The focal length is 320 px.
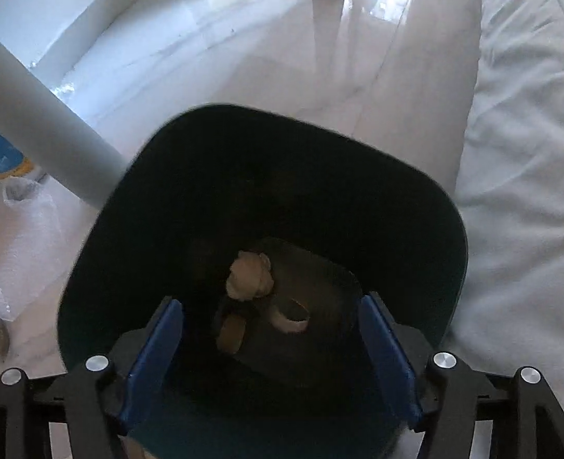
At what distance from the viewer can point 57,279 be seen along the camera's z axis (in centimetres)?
46.3

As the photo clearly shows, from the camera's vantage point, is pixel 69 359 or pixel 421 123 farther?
pixel 421 123

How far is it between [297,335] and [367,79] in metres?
0.46

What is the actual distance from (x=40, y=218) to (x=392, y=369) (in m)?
0.65

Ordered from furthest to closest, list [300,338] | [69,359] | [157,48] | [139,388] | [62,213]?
[157,48] > [62,213] > [300,338] > [69,359] > [139,388]

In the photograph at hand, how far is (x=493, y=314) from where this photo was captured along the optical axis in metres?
0.13

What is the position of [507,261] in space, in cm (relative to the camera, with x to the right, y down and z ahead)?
(11.8, 1.8, 13.6)

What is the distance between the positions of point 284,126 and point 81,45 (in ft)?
2.53

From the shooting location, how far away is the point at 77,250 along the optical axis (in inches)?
18.71

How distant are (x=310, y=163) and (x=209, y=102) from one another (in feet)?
1.30

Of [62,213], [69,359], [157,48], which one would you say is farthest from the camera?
[157,48]

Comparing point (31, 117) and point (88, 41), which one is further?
point (88, 41)

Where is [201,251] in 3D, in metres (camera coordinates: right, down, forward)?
(-0.089, 0.024, 0.344)

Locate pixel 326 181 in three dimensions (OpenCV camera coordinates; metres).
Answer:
(0.034, -0.036, 0.240)

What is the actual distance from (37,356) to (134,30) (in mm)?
768

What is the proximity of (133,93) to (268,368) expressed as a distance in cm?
57.3

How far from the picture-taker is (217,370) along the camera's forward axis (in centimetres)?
35.8

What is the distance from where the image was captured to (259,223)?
1.319 feet

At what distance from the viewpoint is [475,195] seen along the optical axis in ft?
0.67

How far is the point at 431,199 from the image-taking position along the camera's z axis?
0.17 m

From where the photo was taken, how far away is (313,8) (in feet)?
1.96

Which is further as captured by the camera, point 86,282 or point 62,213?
point 62,213

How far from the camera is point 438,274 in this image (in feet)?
0.59
